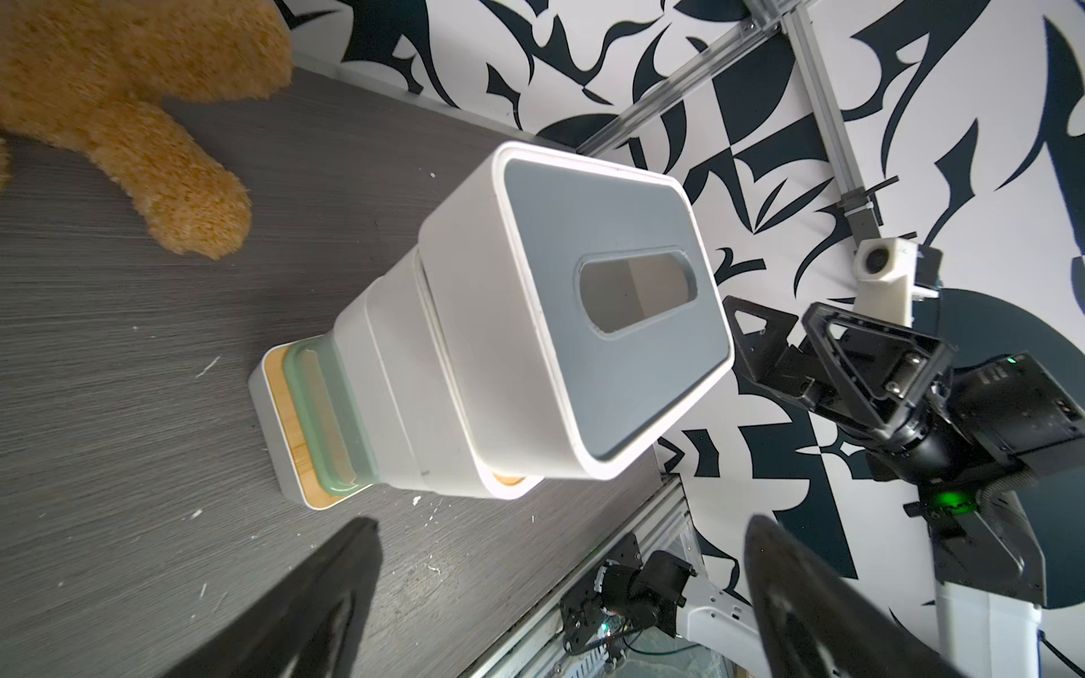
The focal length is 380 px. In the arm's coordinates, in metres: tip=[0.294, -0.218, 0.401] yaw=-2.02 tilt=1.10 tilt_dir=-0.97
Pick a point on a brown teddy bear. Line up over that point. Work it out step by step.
Brown teddy bear: at (186, 46)
Where the gripper would land: (264, 515)
Offset right in the picture ≈ -0.148 m
Offset up in the picture ≈ 0.304 m
Picture right, in the arm's axes = (cos(yaw), sin(yaw)) = (cos(-2.02), sin(-2.02)) = (-0.434, -0.901)
Picture up, in the arm's axes = (-sin(yaw), cos(yaw)) = (0.901, -0.434)
Move = offset right · picture right + offset up · picture up = -0.148 · (-0.434, -0.901) + 0.304 · (0.901, -0.434) = (0.338, 0.001) m
Target = tip + move = (0.294, -0.218) + (0.338, 0.001) = (0.632, -0.217) m
Distance to move = √(0.338² + 0.001²) = 0.338 m
Lined up before moving (within 0.02 m)? 0.338 ≥ 0.02, so no
